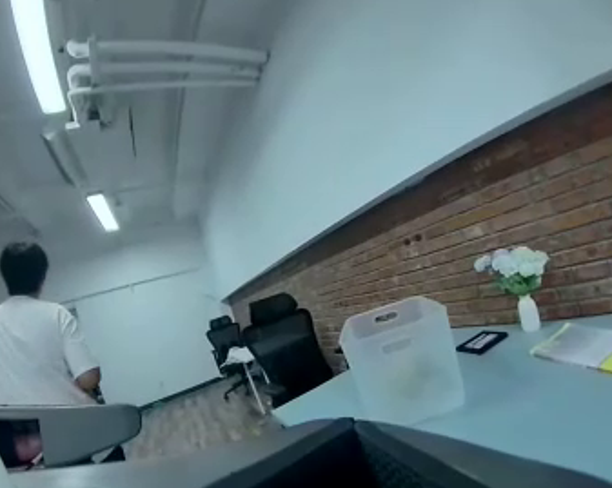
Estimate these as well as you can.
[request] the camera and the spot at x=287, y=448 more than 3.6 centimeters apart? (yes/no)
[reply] Yes.
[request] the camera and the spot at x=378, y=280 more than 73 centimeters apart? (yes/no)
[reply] Yes.
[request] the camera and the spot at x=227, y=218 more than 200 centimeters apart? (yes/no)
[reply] Yes.
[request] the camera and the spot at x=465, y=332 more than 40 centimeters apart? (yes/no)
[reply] Yes.
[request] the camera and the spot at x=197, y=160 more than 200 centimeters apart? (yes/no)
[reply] Yes.
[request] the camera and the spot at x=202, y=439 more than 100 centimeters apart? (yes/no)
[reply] Yes.
